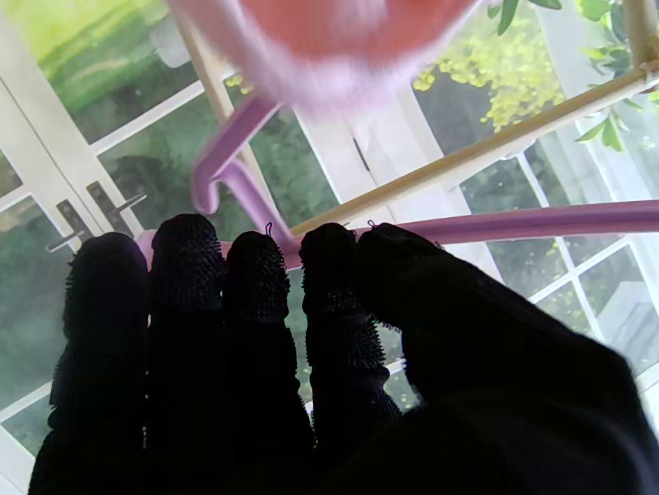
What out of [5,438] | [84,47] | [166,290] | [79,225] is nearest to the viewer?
[166,290]

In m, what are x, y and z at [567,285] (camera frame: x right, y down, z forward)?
(0.290, 0.047, 0.503)

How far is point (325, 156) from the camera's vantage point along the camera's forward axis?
0.43 metres

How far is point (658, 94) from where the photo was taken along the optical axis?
1.714ft

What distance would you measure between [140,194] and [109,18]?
0.18 m

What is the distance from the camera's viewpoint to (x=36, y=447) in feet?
1.53

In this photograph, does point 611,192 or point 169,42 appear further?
point 611,192

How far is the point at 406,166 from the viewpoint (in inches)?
17.74

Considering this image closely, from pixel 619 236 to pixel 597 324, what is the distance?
113mm

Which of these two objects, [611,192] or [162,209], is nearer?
[162,209]

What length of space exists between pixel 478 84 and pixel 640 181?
249 millimetres

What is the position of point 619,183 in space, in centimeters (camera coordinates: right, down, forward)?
(35.6, -7.8, 51.1)

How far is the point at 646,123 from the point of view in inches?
20.43

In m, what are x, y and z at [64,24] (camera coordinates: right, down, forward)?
(-0.273, -0.231, 0.362)

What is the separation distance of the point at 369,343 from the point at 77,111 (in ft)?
1.41

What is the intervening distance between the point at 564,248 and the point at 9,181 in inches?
25.63

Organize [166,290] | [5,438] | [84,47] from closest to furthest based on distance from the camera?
[166,290], [84,47], [5,438]

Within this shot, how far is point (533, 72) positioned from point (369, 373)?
0.49 m

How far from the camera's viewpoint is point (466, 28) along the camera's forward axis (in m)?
0.45

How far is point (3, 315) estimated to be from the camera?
41.2cm

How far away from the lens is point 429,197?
454 millimetres

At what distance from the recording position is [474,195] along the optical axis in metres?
0.47

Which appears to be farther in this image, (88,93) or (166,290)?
(88,93)
